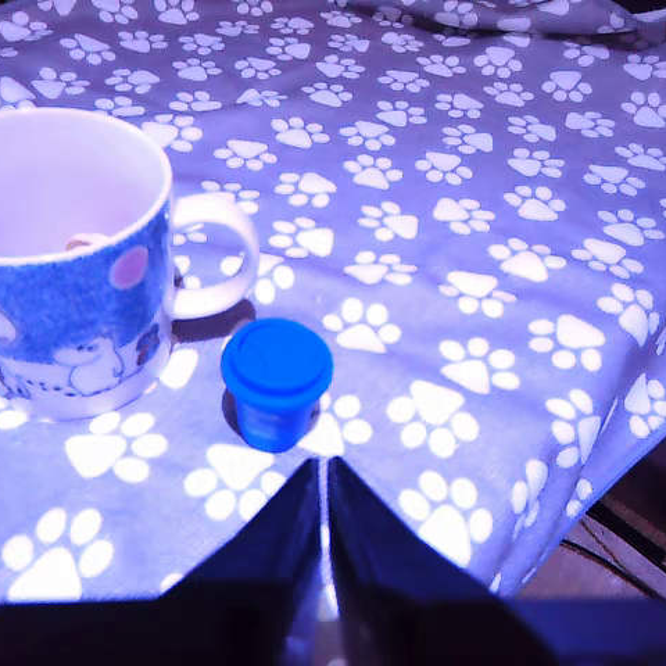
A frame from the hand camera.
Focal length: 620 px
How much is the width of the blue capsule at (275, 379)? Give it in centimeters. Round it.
3 cm
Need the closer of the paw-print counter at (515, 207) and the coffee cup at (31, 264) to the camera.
the coffee cup
